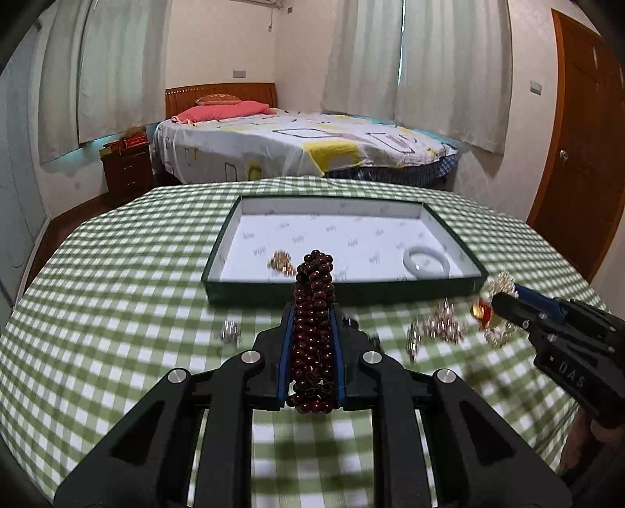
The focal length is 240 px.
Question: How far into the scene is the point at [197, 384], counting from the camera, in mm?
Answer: 64 mm from the camera.

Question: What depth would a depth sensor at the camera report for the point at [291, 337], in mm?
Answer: It's roughly 89 mm from the lens.

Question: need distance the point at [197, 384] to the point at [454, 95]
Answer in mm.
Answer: Around 1868 mm.

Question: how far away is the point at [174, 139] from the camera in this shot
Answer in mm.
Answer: The point at [174, 139] sits about 1325 mm away.

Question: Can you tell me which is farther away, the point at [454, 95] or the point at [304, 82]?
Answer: the point at [304, 82]

